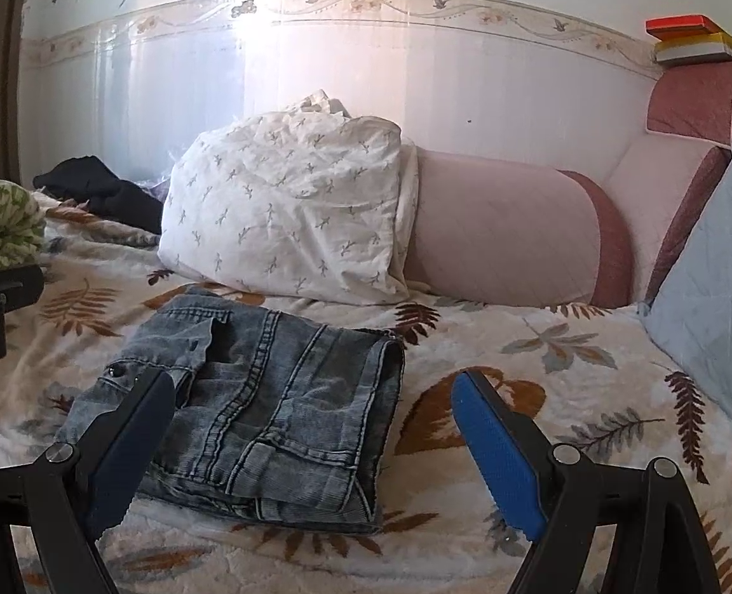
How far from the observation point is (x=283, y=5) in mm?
694

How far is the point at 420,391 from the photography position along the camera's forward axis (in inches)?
14.55

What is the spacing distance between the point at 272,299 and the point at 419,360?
0.216 metres

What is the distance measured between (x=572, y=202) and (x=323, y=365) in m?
0.543

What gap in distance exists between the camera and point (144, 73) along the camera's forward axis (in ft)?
2.529

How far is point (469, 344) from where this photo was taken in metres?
0.455

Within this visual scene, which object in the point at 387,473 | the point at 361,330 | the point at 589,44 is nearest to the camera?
the point at 387,473

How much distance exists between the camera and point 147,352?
262 millimetres

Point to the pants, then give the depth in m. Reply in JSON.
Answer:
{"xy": [275, 414], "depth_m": 0.261}

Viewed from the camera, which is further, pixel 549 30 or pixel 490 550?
pixel 549 30

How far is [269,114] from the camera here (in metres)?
0.595

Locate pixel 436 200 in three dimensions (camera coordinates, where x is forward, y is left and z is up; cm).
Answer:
(59.0, -11.2, 14.7)

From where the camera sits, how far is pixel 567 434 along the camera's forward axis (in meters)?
0.314

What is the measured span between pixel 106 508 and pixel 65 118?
1.275 m

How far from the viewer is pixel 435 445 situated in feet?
1.009

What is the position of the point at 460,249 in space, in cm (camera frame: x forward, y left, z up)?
(58.4, -14.5, 7.0)

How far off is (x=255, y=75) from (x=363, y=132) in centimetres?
39.8

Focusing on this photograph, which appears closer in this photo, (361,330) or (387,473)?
(387,473)
